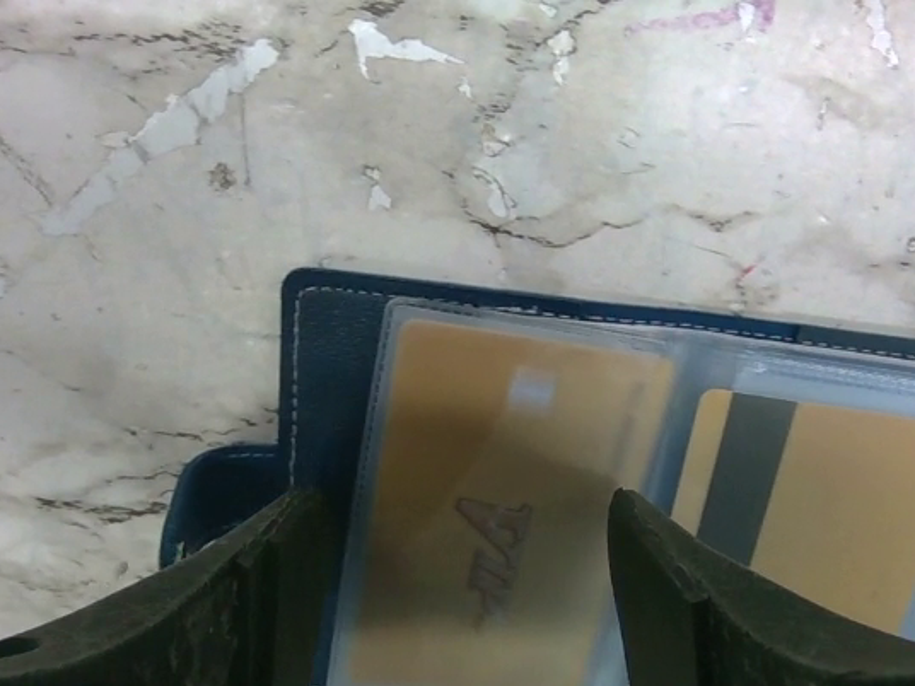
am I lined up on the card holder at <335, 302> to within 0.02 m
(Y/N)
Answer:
N
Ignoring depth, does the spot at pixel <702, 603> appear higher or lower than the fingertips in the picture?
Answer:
lower
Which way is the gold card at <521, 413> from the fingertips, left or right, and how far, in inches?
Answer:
right by 0.4
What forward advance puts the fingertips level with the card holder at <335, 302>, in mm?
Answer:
30
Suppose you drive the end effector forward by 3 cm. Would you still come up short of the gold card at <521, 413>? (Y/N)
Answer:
N
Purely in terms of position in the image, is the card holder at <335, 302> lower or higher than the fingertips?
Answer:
higher
